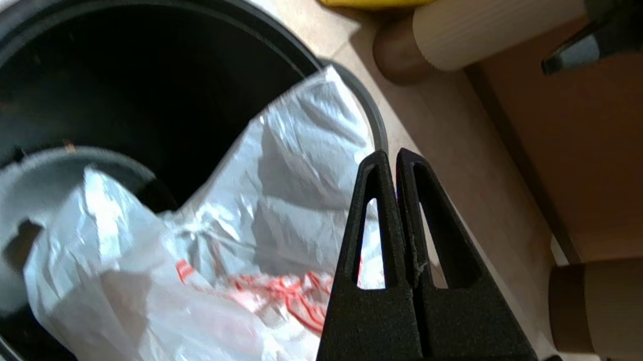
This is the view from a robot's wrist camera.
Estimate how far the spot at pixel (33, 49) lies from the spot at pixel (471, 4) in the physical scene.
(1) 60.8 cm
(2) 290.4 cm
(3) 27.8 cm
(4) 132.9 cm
1
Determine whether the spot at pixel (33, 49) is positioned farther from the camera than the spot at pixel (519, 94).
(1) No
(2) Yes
1
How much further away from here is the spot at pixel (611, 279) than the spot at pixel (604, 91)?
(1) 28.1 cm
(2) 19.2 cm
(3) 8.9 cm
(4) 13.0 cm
4
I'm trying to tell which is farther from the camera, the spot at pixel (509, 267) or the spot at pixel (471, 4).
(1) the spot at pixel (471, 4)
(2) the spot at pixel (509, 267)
2
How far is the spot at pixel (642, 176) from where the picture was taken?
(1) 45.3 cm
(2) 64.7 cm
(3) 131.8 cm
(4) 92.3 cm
4
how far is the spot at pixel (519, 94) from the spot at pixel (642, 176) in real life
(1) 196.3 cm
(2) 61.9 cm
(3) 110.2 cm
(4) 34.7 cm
4
